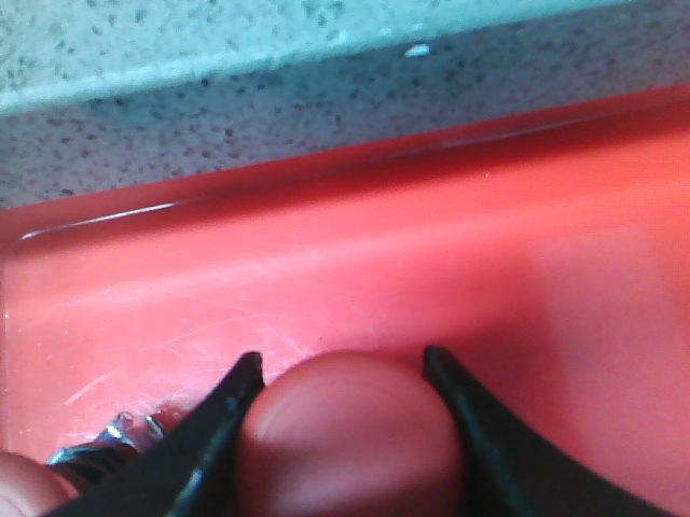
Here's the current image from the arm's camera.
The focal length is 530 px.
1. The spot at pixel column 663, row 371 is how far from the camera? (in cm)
about 16.3 cm
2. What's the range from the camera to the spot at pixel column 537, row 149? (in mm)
about 187 mm
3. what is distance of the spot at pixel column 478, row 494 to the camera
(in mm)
about 76 mm
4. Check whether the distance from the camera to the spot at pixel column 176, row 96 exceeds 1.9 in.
yes
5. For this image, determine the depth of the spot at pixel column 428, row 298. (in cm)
about 17.5 cm
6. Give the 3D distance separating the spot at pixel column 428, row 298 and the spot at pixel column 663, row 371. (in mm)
about 73 mm
